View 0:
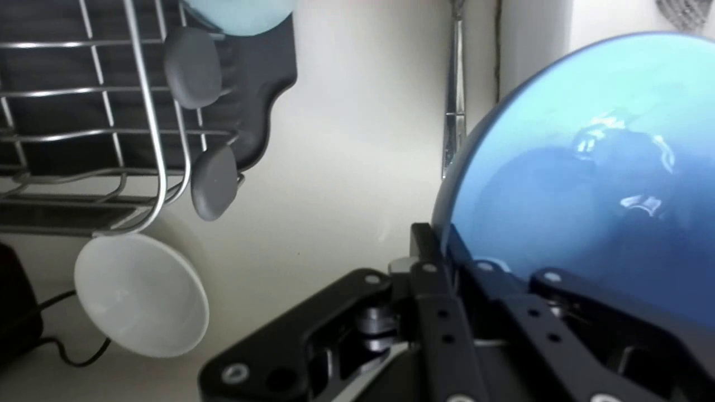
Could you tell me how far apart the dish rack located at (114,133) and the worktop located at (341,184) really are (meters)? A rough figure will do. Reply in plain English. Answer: The 3D distance between the dish rack located at (114,133) and the worktop located at (341,184) comes to 0.18 metres.
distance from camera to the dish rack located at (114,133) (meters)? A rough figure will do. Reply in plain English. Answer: The distance between the lens and the dish rack located at (114,133) is 0.31 metres.
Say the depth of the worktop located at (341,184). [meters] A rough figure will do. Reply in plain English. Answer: The depth of the worktop located at (341,184) is 0.34 metres.
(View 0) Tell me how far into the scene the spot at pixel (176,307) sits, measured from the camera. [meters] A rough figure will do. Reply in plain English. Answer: The camera depth at the spot at pixel (176,307) is 0.41 metres.
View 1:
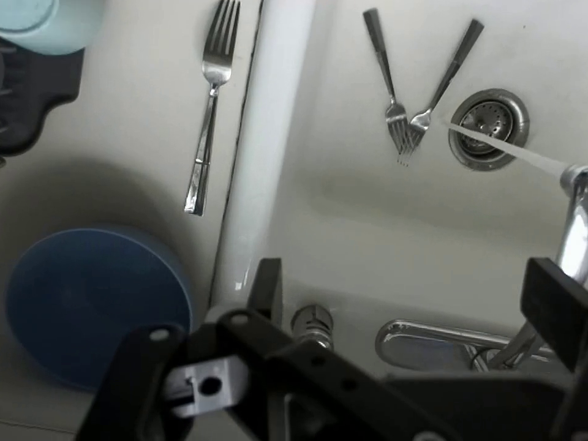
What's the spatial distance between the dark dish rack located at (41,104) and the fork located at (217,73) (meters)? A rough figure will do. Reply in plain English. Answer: Going straight from the dark dish rack located at (41,104) to the fork located at (217,73) covers 0.15 metres.
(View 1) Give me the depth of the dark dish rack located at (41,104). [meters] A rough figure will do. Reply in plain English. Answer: The image puts the dark dish rack located at (41,104) at a depth of 0.41 metres.
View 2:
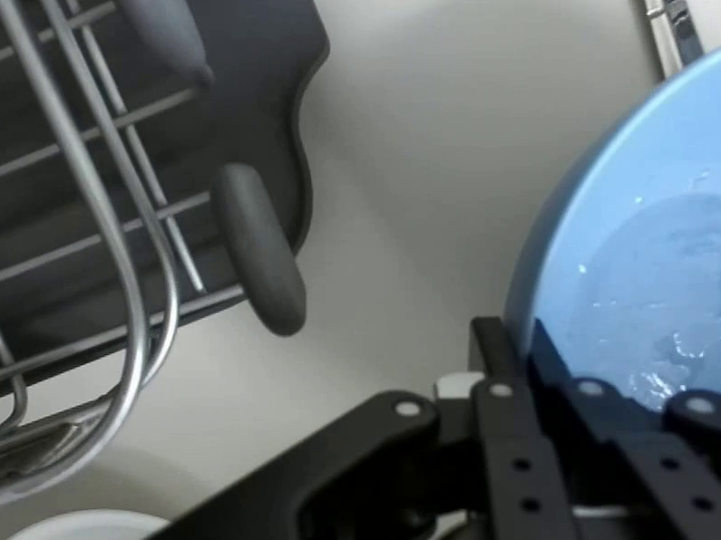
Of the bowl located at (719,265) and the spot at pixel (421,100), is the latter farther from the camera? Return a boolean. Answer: True
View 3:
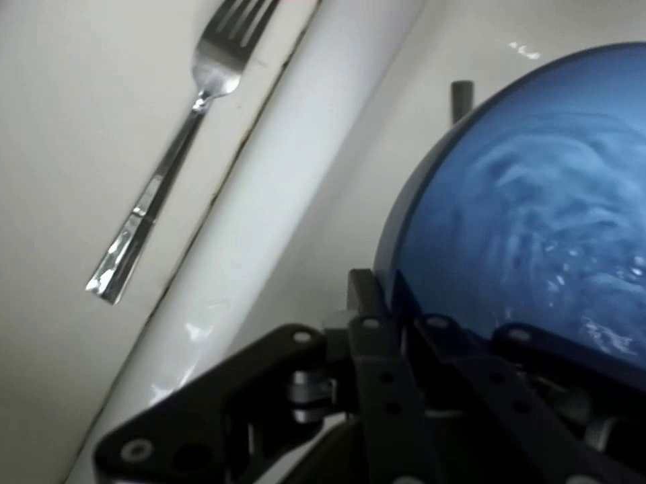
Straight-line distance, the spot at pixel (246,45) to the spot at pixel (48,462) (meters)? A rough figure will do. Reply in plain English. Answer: The estimated distance from the spot at pixel (48,462) to the spot at pixel (246,45) is 0.27 metres.
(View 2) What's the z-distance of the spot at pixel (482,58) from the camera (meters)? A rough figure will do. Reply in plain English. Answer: Seen from the camera, the spot at pixel (482,58) lies at a depth of 0.24 metres.
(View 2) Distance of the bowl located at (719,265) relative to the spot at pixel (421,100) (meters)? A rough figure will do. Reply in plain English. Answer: The straight-line distance between the spot at pixel (421,100) and the bowl located at (719,265) is 0.12 metres.
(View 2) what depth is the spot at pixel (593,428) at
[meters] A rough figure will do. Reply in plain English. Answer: The distance from the camera to the spot at pixel (593,428) is 0.11 metres.
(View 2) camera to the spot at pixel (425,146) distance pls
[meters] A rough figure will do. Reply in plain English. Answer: In camera coordinates, the spot at pixel (425,146) has a depth of 0.25 metres.
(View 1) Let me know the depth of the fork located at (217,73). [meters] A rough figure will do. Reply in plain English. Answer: The image puts the fork located at (217,73) at a depth of 0.41 metres.
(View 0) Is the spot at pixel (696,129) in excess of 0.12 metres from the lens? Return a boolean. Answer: True
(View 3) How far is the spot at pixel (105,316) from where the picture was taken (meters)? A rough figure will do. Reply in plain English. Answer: The distance between the lens and the spot at pixel (105,316) is 0.28 metres.
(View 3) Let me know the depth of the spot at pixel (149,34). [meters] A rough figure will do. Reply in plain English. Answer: The spot at pixel (149,34) is at a depth of 0.25 metres.
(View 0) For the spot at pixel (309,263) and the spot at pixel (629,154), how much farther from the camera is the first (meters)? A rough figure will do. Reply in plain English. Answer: The depth of the spot at pixel (309,263) minus the depth of the spot at pixel (629,154) comes out to 0.20 metres.
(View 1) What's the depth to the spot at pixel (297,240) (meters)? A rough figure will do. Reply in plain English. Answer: In camera coordinates, the spot at pixel (297,240) has a depth of 0.51 metres.
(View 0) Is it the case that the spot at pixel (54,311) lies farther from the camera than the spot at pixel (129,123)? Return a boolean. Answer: True
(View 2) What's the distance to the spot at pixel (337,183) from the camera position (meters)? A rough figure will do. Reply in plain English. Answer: The camera sees the spot at pixel (337,183) at a depth of 0.25 metres.
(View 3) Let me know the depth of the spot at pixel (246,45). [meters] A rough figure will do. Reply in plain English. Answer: From where the picture was taken, the spot at pixel (246,45) is about 0.25 metres away.
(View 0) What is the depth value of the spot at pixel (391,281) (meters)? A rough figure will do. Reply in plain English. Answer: The image puts the spot at pixel (391,281) at a depth of 0.12 metres.
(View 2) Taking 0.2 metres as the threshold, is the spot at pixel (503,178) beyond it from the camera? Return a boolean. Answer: True
